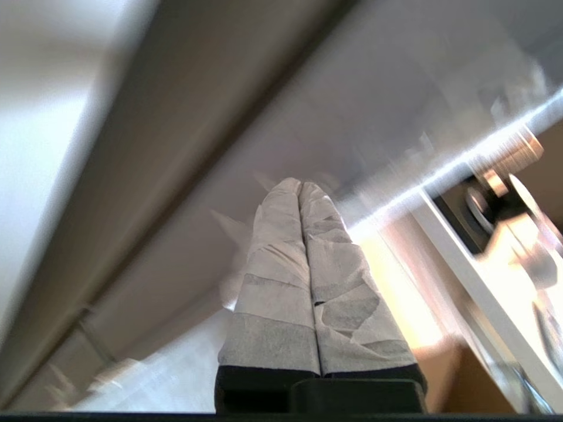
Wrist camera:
Order the surface at [466, 391] and the surface at [506, 216] by distance to the camera: which is closest? The surface at [506, 216] sits closer.
Please determine how far apart the surface at [498, 230] and the surface at [466, 391] are. Measure in mm. Just about 948 millimeters.
Could you check if the surface at [474, 259] is closer to the camera than 460 millimeters? Write 1 for yes and 0 for no. 0
How far away does the surface at [498, 230] sit from the point where this was shot in mm? That's 846 millimeters.
